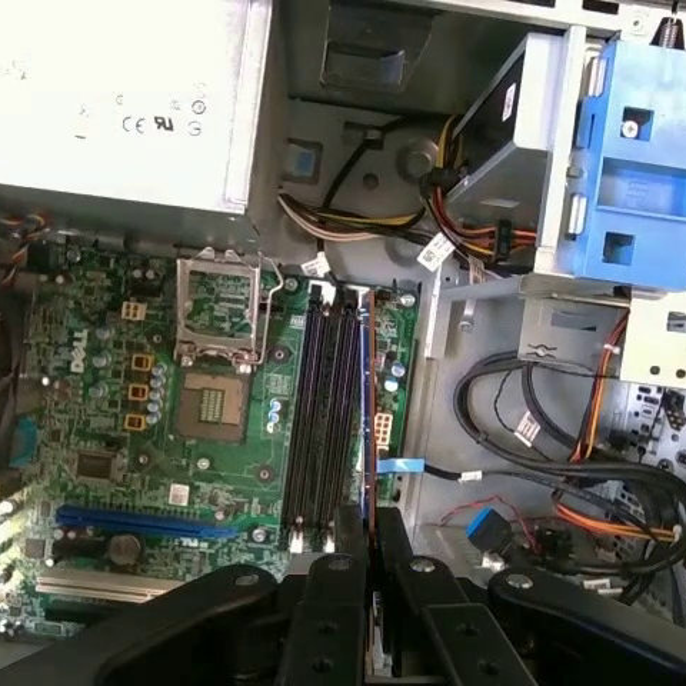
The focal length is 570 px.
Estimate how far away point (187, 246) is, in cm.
34.3
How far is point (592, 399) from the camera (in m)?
0.304
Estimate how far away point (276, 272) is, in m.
0.322
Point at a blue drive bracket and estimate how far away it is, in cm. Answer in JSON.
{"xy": [636, 159], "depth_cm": 19.3}
